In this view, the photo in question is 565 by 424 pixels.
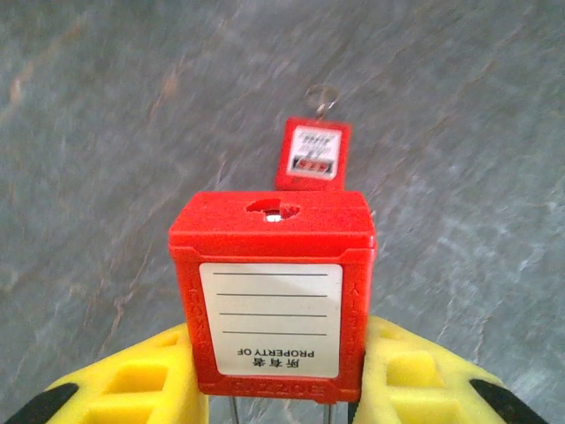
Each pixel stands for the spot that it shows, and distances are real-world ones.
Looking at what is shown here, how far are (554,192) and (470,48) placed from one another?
0.118 m

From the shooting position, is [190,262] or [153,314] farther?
[153,314]

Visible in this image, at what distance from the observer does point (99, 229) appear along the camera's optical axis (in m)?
0.210

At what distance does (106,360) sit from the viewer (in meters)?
0.069

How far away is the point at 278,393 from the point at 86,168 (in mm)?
206

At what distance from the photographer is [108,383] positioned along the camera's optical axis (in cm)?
6.2

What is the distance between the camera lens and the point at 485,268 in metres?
0.193

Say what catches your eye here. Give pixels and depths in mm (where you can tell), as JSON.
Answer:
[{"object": "small key ring", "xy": [322, 96]}, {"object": "held padlock", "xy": [272, 296], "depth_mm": 66}]

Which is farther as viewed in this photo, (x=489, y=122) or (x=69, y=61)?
(x=69, y=61)

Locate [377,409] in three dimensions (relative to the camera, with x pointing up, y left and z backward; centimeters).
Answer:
(-3.2, -1.6, -5.5)

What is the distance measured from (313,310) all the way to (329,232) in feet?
0.055

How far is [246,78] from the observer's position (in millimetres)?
246

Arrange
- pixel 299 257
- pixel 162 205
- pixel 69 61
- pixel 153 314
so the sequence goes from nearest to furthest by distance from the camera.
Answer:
pixel 299 257, pixel 153 314, pixel 162 205, pixel 69 61

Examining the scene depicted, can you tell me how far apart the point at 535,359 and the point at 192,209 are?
0.648 ft

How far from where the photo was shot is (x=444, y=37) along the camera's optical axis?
0.253 meters

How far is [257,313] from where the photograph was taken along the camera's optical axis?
6.8 centimetres

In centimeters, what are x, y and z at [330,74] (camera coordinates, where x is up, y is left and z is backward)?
(9.8, -3.7, -24.5)

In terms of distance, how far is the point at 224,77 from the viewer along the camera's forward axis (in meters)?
0.247
